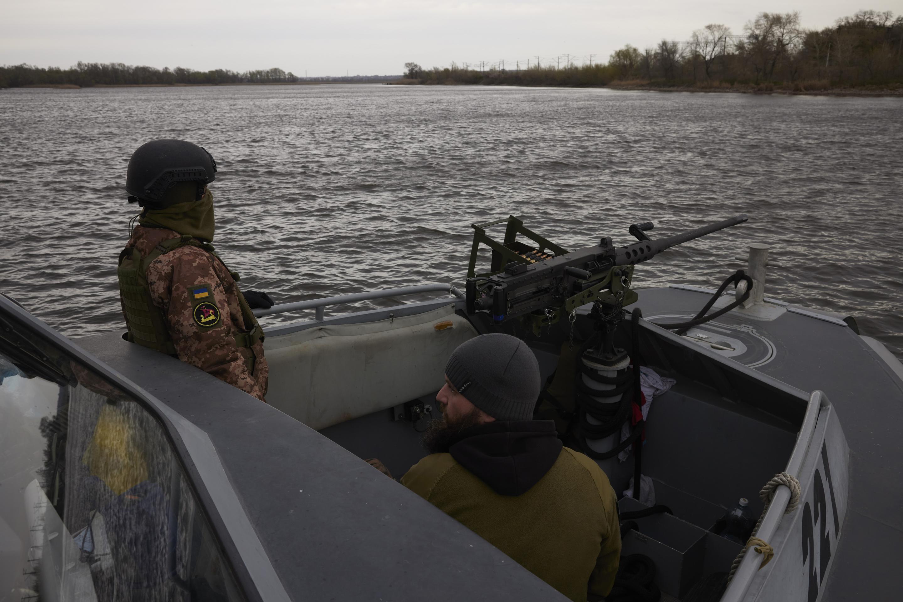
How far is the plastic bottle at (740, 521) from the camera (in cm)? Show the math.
Edge pixels: (747, 498), (729, 539)
Actual span ≈ 20.4 cm
Apparent span = √((747 − 729)² + (539 − 498)²) = 45 px
Focal length ≈ 680 px
Depth = focal length × actual span / apparent span = 680 × 20.4 / 45 = 308.3 cm
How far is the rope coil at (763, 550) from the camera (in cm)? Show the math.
Edge pixels: (751, 537), (767, 563)
Actual span ≈ 8.4 cm
Apparent span = √((767 − 751)² + (563 − 537)²) = 31 px
Depth = focal length × actual span / apparent span = 680 × 8.4 / 31 = 184.3 cm
